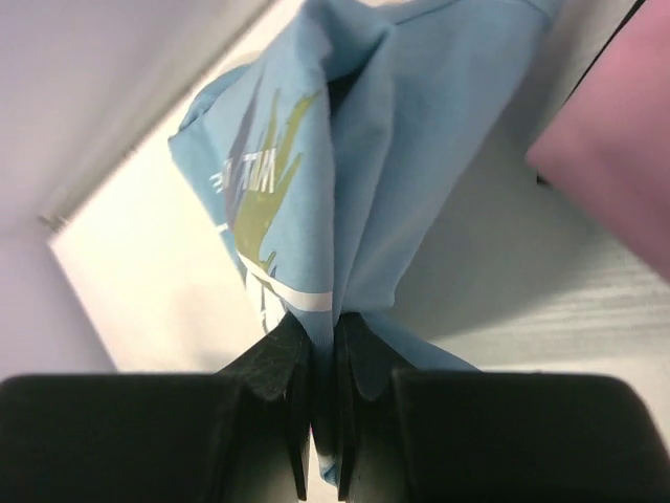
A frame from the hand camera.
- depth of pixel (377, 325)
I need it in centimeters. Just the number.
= 12.2
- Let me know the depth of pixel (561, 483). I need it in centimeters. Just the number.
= 2.9
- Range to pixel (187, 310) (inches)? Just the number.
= 17.9
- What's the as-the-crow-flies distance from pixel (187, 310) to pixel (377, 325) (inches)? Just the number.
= 14.9
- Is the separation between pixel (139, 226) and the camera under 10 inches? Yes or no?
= no
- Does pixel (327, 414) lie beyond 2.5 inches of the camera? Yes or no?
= yes
